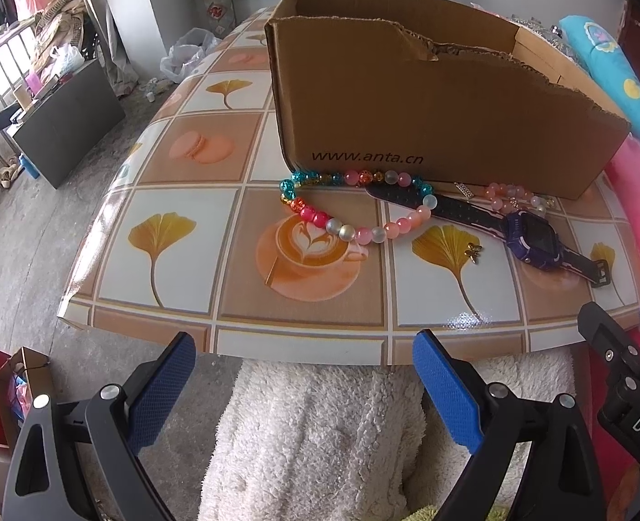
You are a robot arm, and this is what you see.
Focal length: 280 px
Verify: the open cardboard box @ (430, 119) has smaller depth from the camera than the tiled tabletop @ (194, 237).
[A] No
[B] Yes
[B]
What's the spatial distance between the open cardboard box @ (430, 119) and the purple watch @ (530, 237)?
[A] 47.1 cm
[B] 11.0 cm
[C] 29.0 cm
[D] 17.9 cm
[B]
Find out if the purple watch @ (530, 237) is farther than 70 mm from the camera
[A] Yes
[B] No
[A]
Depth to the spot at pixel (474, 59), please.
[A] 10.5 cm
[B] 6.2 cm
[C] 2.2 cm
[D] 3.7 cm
[A]
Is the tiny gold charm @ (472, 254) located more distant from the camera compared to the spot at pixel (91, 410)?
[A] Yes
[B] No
[A]
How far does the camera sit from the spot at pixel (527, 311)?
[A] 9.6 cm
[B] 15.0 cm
[B]
